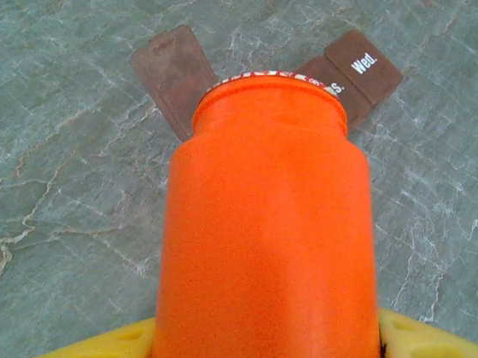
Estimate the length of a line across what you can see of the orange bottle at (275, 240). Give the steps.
True size ≈ 4.6 cm
Opposite edges: (163, 240), (372, 240)
Apparent size = 372 - 163 = 209 px
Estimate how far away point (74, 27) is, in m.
0.167
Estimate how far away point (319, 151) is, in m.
0.070
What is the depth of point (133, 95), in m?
0.163
